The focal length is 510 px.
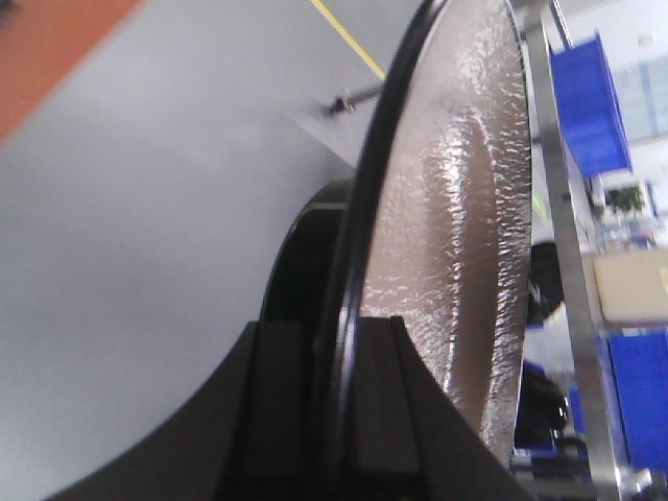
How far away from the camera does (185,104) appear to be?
155.1cm

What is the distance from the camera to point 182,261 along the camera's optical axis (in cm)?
145.6

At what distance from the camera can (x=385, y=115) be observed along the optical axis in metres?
0.112

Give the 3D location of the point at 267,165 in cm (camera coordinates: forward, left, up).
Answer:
(183.2, 19.3, 22.1)

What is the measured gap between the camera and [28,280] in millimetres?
1092

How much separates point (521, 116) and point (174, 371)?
1292 mm

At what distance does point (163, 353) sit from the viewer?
4.444 ft

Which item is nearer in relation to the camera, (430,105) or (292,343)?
(292,343)

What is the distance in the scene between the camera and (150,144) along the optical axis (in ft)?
4.680

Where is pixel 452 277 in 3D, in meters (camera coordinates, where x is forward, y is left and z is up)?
(0.232, -0.059, -0.022)

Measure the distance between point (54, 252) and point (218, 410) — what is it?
1.221 m

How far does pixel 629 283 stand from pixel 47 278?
1.720 meters

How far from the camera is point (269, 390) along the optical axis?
0.299 ft

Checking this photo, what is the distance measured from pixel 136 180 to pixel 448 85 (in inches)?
51.13

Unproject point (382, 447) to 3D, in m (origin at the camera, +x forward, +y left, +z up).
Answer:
(0.075, -0.009, -0.032)

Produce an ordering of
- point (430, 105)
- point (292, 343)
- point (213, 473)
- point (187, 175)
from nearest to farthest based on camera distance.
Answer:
point (213, 473), point (292, 343), point (430, 105), point (187, 175)

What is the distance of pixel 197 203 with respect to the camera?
5.050 feet

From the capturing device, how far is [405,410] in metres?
0.083

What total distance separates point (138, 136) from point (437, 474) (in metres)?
1.450

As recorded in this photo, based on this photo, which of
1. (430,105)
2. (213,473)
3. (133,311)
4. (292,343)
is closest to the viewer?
(213,473)

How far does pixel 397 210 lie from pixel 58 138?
4.012 feet

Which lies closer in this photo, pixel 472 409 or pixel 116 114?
pixel 472 409

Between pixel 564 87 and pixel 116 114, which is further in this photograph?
pixel 564 87
